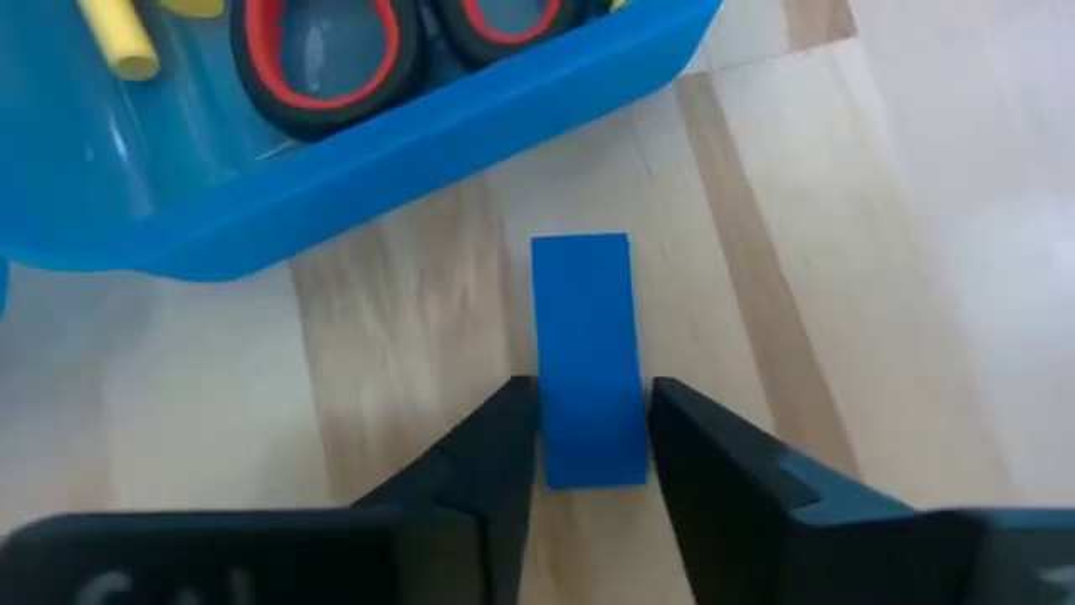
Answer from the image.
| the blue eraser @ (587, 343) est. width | 19 mm. |
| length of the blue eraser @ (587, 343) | 48 mm. |
